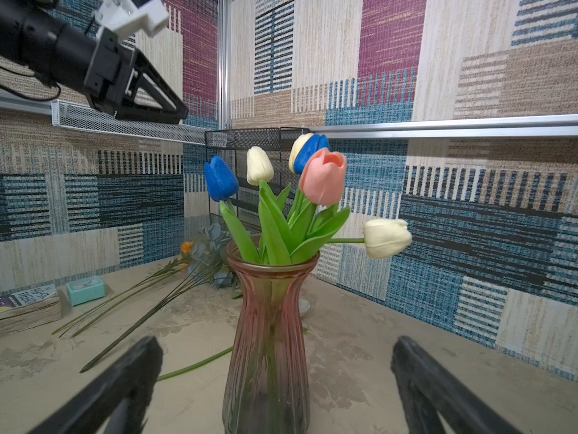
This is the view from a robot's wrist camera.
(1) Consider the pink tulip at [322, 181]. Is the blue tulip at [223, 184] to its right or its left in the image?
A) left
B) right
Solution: A)
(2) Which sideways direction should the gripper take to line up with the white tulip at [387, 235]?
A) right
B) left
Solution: A)
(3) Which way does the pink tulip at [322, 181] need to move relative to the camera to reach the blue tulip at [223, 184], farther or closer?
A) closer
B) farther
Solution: B)
